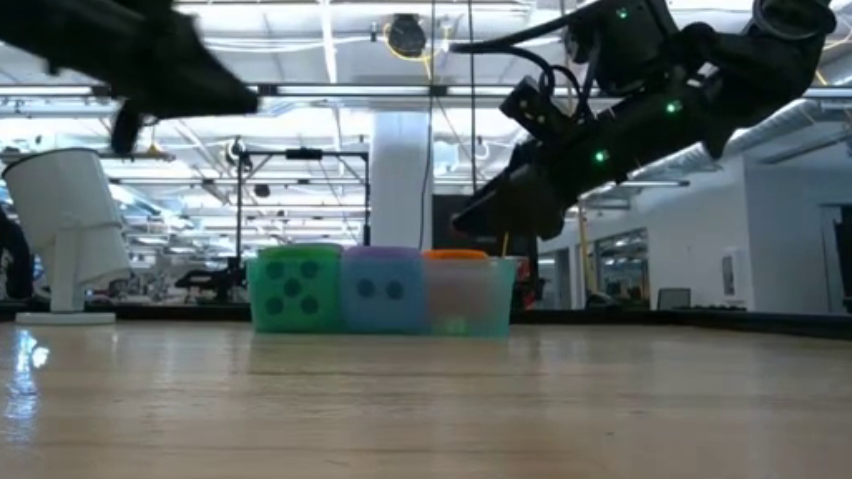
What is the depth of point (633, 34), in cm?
41.9
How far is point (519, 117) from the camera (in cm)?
45.0
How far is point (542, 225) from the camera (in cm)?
40.4
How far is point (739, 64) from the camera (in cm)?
38.7
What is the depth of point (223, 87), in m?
0.40
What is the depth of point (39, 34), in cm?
35.0
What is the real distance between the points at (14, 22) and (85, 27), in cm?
4.2
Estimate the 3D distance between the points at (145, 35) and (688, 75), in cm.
40.8
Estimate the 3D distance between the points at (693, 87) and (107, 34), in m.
0.46
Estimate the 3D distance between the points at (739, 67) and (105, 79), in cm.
44.9
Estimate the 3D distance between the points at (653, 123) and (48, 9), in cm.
43.0
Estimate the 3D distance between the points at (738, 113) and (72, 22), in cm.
47.8
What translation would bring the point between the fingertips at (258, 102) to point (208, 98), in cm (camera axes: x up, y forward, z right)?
-0.2, -1.6, -3.4
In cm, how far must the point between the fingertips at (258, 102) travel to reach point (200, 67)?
5.0
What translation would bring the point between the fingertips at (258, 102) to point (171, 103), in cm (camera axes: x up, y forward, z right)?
-0.8, -2.8, -5.8
